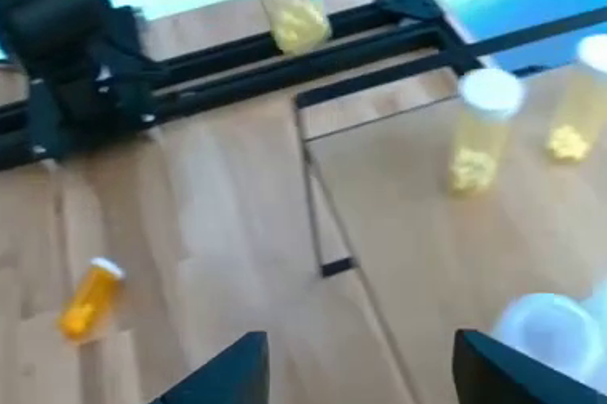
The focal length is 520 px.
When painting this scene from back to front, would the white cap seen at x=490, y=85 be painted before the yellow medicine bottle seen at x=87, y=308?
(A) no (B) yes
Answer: (A) no
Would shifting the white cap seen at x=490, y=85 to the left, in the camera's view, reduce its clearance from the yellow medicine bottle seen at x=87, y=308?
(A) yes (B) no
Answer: (A) yes
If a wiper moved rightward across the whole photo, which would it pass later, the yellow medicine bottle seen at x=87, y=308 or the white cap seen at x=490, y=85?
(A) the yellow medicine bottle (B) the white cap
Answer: (B) the white cap
